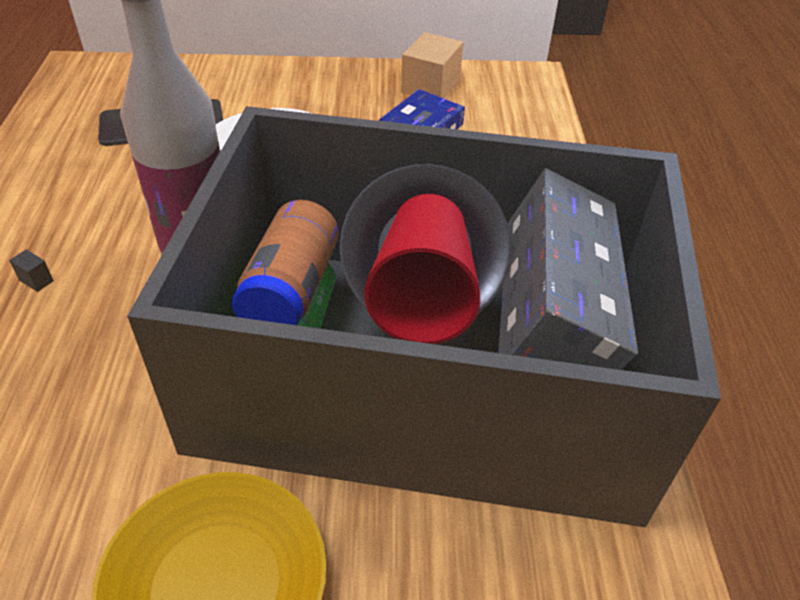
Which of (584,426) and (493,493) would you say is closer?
(584,426)

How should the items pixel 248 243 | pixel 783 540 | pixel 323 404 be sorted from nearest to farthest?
1. pixel 323 404
2. pixel 248 243
3. pixel 783 540

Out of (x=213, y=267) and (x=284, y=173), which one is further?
(x=284, y=173)

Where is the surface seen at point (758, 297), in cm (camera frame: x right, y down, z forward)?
(87.3, -0.6, 177.5)

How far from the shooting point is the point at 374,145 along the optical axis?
65.1 centimetres

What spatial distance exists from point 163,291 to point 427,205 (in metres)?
0.203

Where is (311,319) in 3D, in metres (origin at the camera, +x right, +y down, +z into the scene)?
(-0.079, 0.017, 0.648)

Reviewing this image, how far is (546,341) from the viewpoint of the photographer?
1.603 feet

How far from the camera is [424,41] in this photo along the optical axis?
0.985 metres

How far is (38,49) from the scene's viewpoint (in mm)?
2514

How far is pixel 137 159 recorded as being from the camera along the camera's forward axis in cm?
62.6

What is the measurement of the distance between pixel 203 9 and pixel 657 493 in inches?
39.17

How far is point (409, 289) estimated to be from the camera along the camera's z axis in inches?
22.43

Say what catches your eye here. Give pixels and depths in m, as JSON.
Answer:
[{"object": "jar", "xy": [287, 265], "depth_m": 0.581}]

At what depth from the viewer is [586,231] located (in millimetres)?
576

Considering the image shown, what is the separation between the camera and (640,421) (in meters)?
0.473

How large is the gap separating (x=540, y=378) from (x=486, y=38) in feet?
2.861

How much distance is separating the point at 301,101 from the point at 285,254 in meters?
0.454
